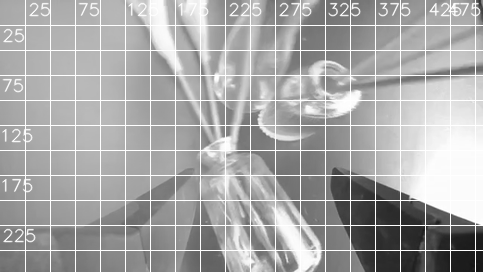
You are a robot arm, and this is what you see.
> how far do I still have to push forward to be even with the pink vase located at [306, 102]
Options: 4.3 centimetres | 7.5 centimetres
7.5 centimetres
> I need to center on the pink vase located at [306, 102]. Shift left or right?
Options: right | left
right
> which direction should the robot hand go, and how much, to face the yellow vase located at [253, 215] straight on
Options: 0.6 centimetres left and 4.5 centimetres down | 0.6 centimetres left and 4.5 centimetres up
0.6 centimetres left and 4.5 centimetres down
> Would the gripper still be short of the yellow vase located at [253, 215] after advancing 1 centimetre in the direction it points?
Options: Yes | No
Yes
